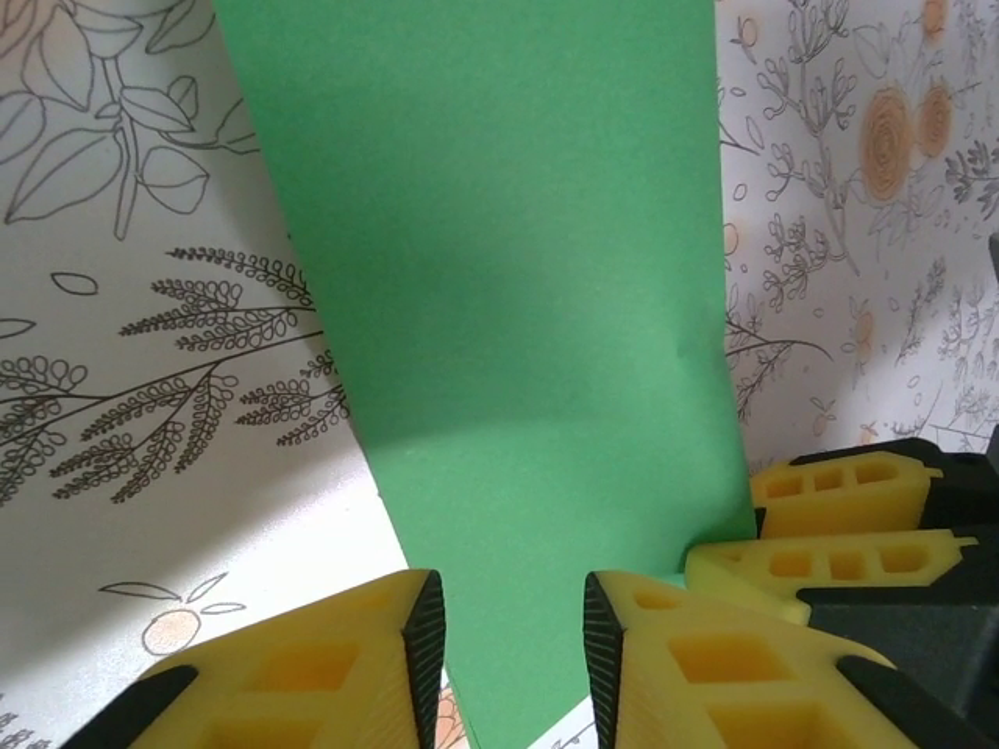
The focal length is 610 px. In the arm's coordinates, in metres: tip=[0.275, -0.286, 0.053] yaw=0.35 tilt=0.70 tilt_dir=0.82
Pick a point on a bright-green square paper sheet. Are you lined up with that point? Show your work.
Bright-green square paper sheet: at (497, 178)
Going straight down, the gripper lands at: (404, 522)
Offset right in the picture ≈ 0.015 m
Offset up in the picture ≈ 0.068 m
Picture right, in the arm's axes = (cos(yaw), sin(yaw)) = (cos(0.35), sin(0.35)) = (0.939, 0.343)
Picture up, in the arm's axes = (-sin(yaw), cos(yaw)) = (-0.343, 0.939)
Move = offset right × picture right + offset up × picture up = 0.015 × (0.939, 0.343) + 0.068 × (-0.343, 0.939) = (-0.009, 0.069) m
Goal = tip + move = (0.275, -0.286) + (-0.009, 0.069) = (0.266, -0.217) m
Length of the move = √((-0.009)² + 0.069²) = 0.070 m
Lined up (within 0.02 m)? 0.070 ≥ 0.02, so no
